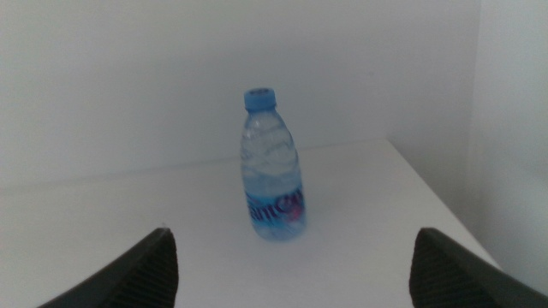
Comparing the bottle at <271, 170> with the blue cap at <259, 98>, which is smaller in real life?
The blue cap.
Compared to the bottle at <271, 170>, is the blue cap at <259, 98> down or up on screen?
Up.
